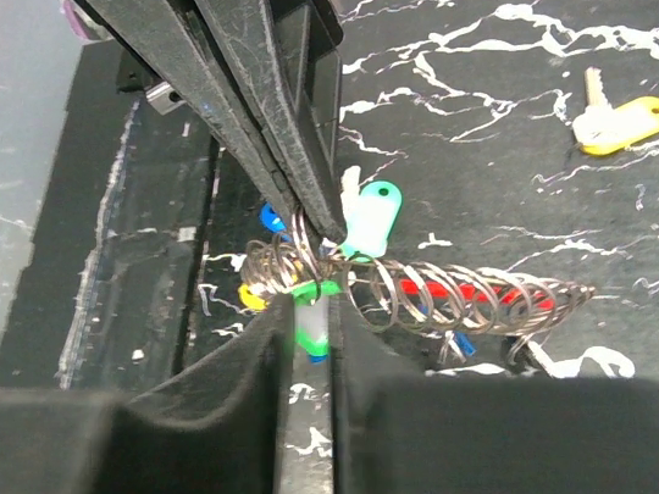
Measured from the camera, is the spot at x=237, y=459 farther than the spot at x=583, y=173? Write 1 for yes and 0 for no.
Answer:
0
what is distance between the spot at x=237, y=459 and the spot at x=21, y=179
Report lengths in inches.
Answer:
14.8 in
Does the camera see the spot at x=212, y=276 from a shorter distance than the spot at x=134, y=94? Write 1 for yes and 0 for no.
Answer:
1
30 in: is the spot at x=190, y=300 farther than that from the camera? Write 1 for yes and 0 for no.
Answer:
0
